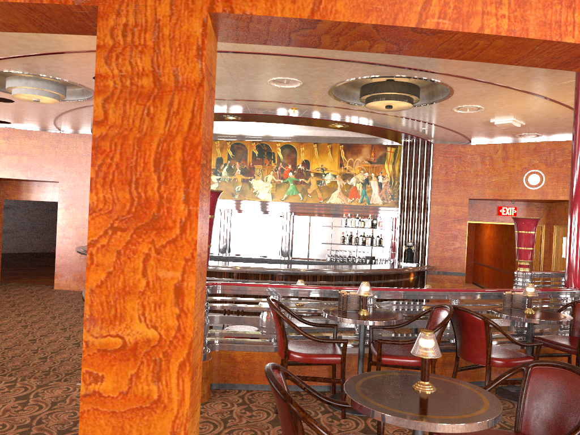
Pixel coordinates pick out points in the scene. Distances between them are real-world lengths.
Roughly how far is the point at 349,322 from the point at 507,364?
1259mm

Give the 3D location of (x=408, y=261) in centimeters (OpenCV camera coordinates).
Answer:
(244, 77, 1034)

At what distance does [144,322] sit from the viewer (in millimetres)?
1563

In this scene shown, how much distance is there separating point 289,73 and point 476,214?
249 inches

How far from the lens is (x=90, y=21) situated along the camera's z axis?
1687 millimetres

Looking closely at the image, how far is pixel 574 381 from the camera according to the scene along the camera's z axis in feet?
7.40

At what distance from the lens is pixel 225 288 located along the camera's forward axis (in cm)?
419

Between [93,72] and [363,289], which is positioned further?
[93,72]

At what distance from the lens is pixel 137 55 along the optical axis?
1555mm

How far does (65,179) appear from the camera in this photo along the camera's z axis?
11.4 m

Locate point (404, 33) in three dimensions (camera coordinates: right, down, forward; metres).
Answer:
(0.38, -0.63, 1.65)

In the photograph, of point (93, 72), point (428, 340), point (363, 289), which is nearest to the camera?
point (428, 340)

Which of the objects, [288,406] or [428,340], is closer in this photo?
[288,406]

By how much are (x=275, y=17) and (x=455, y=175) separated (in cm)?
942

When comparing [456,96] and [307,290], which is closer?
[307,290]

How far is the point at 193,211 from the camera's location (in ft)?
5.13

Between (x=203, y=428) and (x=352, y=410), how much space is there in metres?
1.13

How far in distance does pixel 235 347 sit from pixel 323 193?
710 cm

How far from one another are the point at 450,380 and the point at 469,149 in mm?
8821

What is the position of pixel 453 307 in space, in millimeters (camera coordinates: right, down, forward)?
(1286, 652, 3952)

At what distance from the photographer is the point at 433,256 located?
1039cm

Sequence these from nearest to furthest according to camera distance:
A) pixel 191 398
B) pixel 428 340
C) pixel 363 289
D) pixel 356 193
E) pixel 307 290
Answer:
pixel 191 398, pixel 428 340, pixel 363 289, pixel 307 290, pixel 356 193

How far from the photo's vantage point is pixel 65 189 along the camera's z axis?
11.4 metres
